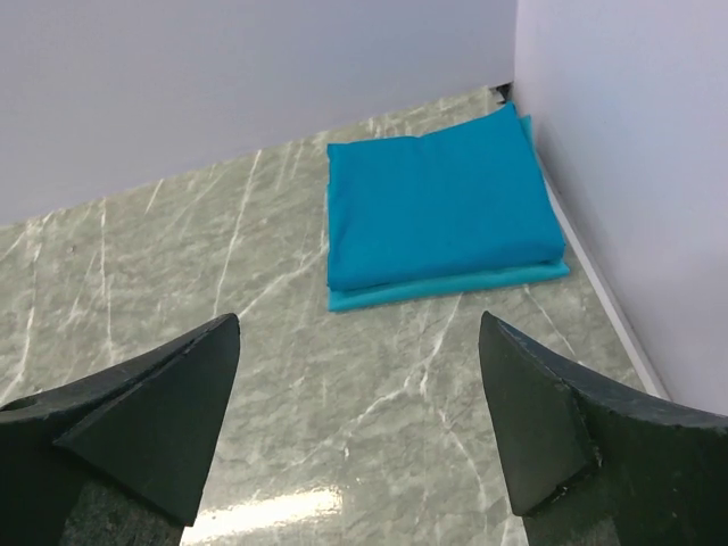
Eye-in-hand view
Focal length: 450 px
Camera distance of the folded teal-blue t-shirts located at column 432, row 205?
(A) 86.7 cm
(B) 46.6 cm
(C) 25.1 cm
B
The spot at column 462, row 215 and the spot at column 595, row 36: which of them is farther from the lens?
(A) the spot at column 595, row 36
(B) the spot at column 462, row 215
B
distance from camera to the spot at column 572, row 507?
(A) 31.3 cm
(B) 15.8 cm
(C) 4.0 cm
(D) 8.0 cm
D
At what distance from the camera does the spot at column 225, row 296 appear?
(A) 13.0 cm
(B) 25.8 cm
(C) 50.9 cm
C
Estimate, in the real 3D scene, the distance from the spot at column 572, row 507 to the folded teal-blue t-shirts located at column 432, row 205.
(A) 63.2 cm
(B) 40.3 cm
B
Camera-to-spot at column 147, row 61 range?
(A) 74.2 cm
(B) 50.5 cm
B
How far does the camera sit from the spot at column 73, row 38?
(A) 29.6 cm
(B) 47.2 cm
B
